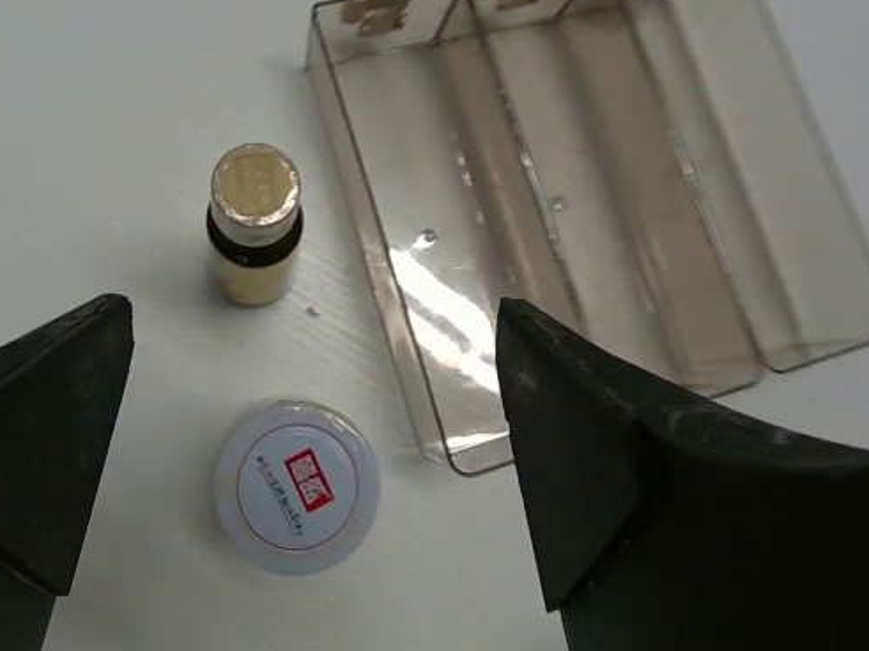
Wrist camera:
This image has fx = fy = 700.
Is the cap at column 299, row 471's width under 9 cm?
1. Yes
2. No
1.
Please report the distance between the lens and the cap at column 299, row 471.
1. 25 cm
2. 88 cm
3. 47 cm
1.
